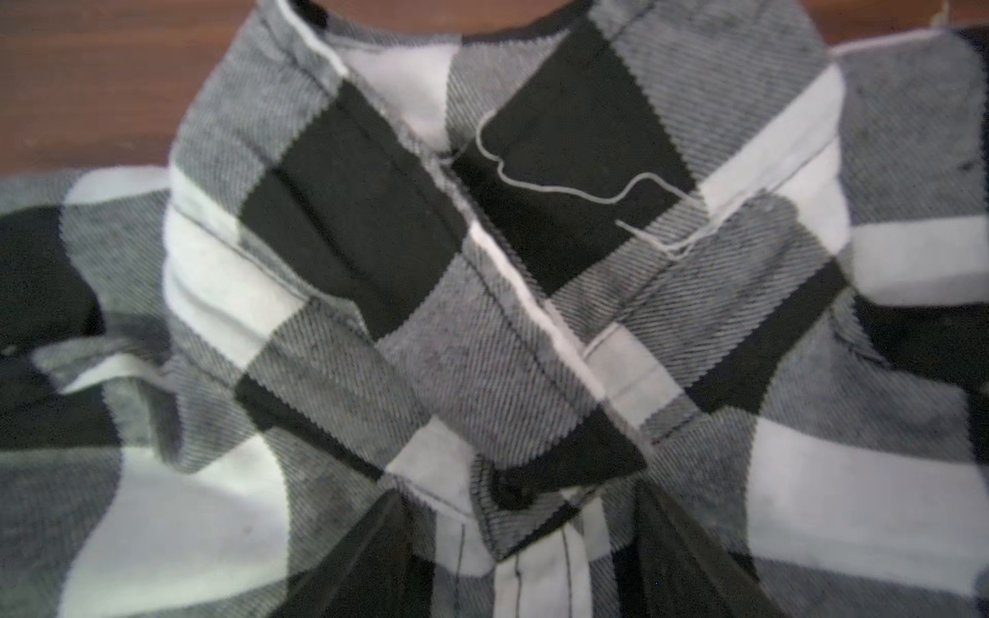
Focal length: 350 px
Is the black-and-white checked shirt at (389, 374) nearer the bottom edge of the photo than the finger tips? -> no
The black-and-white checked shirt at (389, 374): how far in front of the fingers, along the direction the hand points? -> 0.5 in
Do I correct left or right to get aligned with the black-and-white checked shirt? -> left
